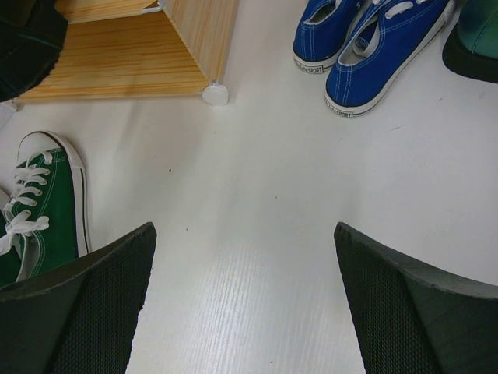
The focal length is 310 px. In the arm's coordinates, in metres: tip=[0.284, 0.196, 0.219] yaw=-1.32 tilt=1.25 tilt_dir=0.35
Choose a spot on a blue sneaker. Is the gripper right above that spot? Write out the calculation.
Blue sneaker: pixel (394, 29)
Spot straight below the gripper: (295, 271)
Gap right in the image ≈ 0.136 m
Gap up in the image ≈ 0.255 m
Image right, in the arm's axes = (cos(yaw), sin(yaw)) = (cos(-1.32), sin(-1.32)) = (0.248, -0.969)
Image up, in the arm's axes = (-sin(yaw), cos(yaw)) = (0.969, 0.248)
Move = gap right × image right + gap up × image up = 0.136 × (0.248, -0.969) + 0.255 × (0.969, 0.248) = (0.281, -0.069) m
Goal = tip + move = (0.284, 0.196) + (0.281, -0.069) = (0.565, 0.127) m
Length of the move = √(0.281² + (-0.069)²) = 0.289 m
Lined up (within 0.02 m)? 0.289 ≥ 0.02, so no
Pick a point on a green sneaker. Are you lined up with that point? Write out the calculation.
Green sneaker: pixel (45, 212)
Spot straight below the gripper: (295, 271)
Gap right in the image ≈ -0.308 m
Gap up in the image ≈ 0.077 m
Image right, in the arm's axes = (cos(yaw), sin(yaw)) = (cos(-1.32), sin(-1.32)) = (0.248, -0.969)
Image up, in the arm's axes = (-sin(yaw), cos(yaw)) = (0.969, 0.248)
Move = gap right × image right + gap up × image up = -0.308 × (0.248, -0.969) + 0.077 × (0.969, 0.248) = (-0.002, 0.318) m
Goal = tip + move = (0.284, 0.196) + (-0.002, 0.318) = (0.282, 0.514) m
Length of the move = √((-0.002)² + 0.318²) = 0.318 m
Lined up (within 0.02 m)? 0.318 ≥ 0.02, so no
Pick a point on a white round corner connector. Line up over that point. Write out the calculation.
White round corner connector: pixel (215, 93)
Spot straight below the gripper: (295, 271)
Gap right in the image ≈ -0.092 m
Gap up in the image ≈ 0.235 m
Image right, in the arm's axes = (cos(yaw), sin(yaw)) = (cos(-1.32), sin(-1.32)) = (0.248, -0.969)
Image up, in the arm's axes = (-sin(yaw), cos(yaw)) = (0.969, 0.248)
Move = gap right × image right + gap up × image up = -0.092 × (0.248, -0.969) + 0.235 × (0.969, 0.248) = (0.205, 0.147) m
Goal = tip + move = (0.284, 0.196) + (0.205, 0.147) = (0.489, 0.343) m
Length of the move = √(0.205² + 0.147²) = 0.252 m
Lined up before the move (within 0.02 m)? 0.252 ≥ 0.02, so no
